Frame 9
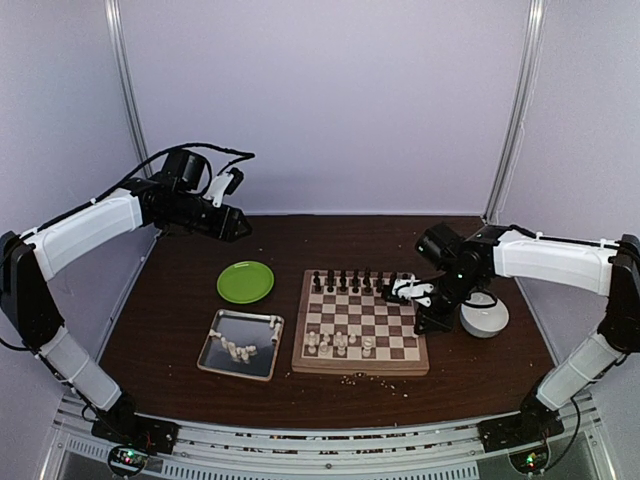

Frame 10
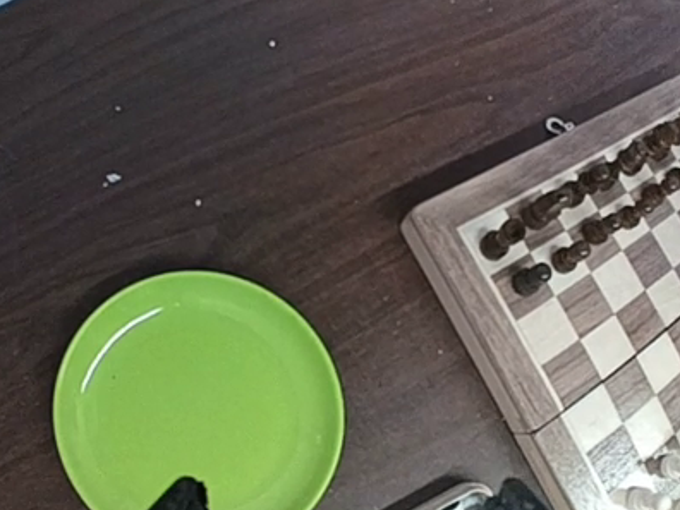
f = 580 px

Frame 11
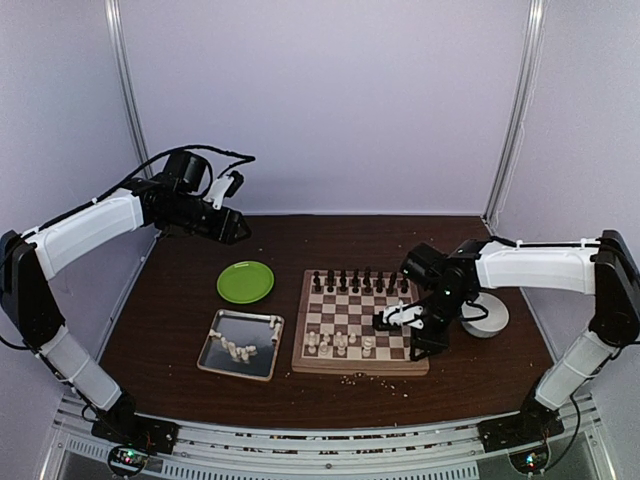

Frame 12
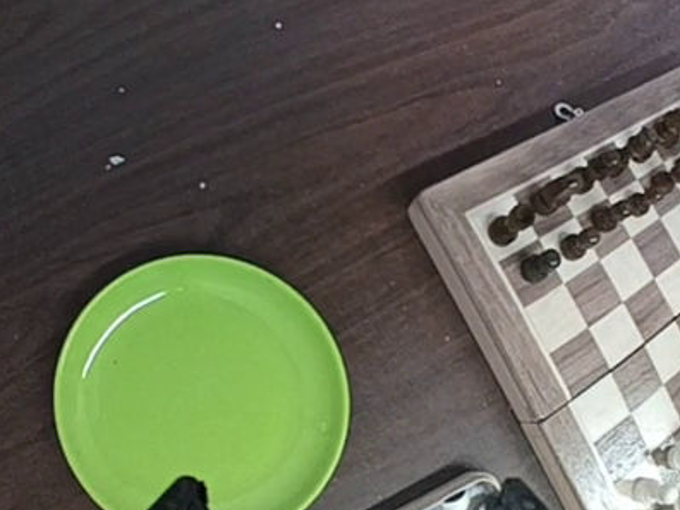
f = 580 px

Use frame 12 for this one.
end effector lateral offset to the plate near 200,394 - 7.7 cm to the left
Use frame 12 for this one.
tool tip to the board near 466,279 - 22.4 cm
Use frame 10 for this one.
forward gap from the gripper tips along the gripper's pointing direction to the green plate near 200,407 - 15.3 cm
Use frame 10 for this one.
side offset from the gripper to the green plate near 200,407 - 7.8 cm to the left
